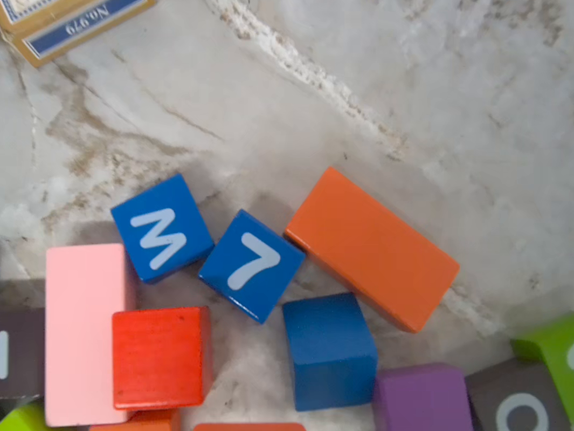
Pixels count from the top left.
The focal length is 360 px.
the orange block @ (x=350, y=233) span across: 3.1 centimetres
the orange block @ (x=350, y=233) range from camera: 13.3 centimetres
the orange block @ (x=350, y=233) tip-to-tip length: 5.9 centimetres
